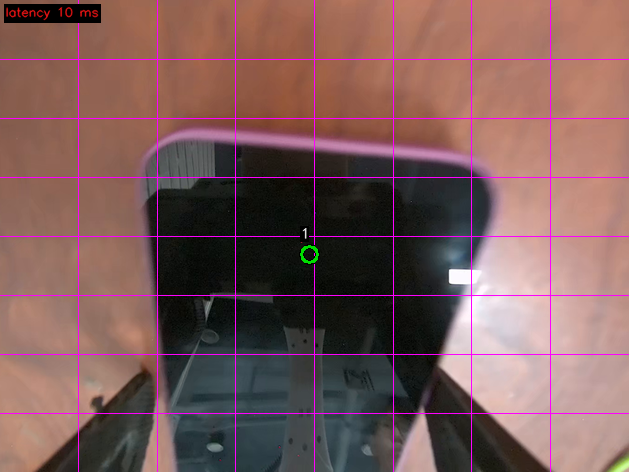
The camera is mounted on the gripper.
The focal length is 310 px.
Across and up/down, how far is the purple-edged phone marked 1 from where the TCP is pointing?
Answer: Roughly 0 cm to the right and 4 cm up.
